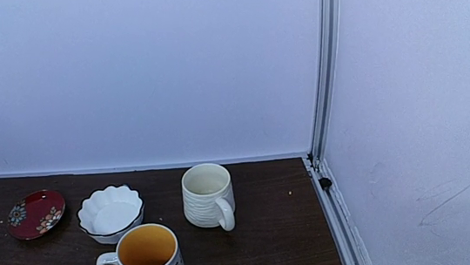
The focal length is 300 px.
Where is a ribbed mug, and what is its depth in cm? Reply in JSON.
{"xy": [208, 195], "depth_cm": 50.4}
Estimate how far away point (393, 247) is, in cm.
37.2
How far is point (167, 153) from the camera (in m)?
0.73
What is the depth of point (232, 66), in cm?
61.1
